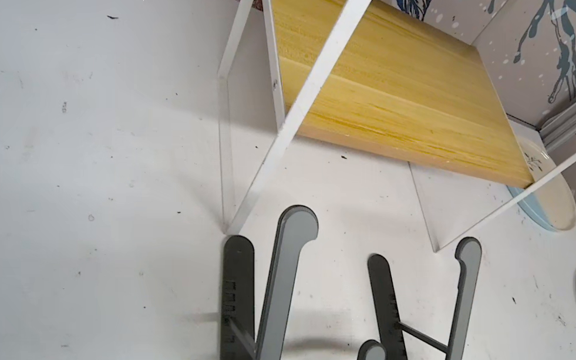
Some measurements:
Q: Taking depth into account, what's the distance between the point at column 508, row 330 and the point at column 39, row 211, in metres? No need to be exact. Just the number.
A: 0.54
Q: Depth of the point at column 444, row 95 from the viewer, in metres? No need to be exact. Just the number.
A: 0.39
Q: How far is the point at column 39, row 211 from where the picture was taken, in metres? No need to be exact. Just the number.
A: 0.35
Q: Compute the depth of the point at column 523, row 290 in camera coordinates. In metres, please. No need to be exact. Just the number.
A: 0.54
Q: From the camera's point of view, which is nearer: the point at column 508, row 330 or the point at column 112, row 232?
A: point at column 112, row 232
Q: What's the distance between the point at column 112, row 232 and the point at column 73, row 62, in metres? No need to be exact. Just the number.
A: 0.18
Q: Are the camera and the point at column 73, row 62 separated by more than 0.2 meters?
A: yes
